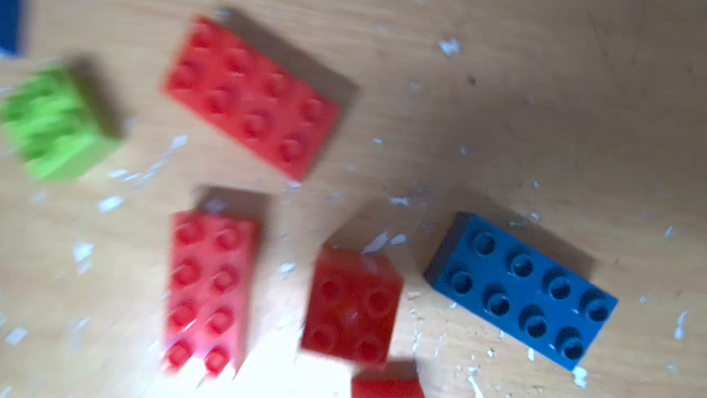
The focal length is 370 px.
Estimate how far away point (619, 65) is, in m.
0.147
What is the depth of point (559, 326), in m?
0.141
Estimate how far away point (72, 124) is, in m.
0.146
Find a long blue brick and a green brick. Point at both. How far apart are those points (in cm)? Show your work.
Long blue brick: pixel (509, 283), depth ≈ 14.1 cm
Green brick: pixel (50, 124), depth ≈ 14.7 cm
Offset in the image plane ≈ 19.0 cm
Depth offset = 14.7 − 14.1 = 0.6 cm
Total distance = √(offset in the image plane² + depth offset²) = √(19.0² + 0.6²) = 19.0 cm
